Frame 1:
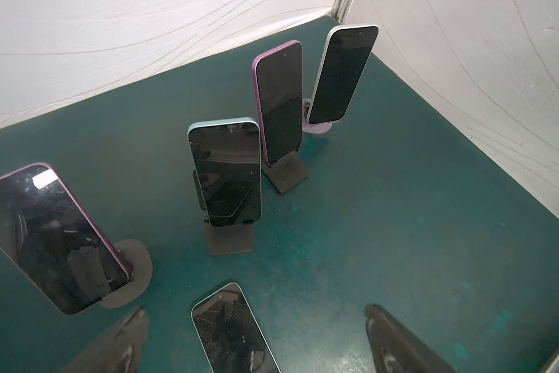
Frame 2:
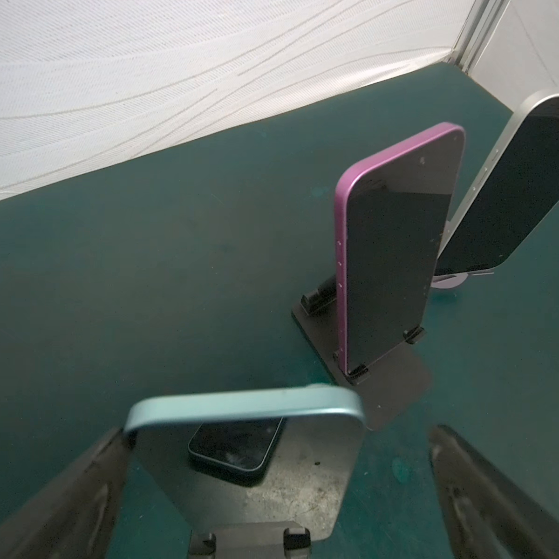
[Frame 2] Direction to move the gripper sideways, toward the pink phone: right.
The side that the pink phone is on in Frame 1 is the left.
